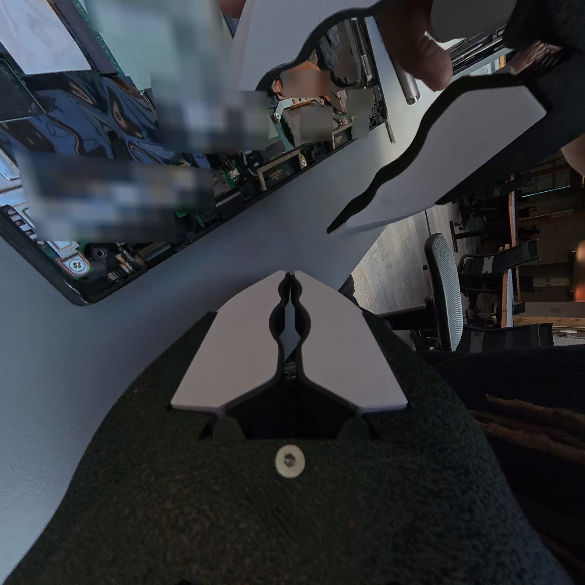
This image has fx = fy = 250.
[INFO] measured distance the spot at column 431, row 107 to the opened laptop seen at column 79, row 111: 0.13 meters
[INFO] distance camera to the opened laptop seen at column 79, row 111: 0.08 meters
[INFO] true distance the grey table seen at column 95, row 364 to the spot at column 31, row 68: 0.10 meters
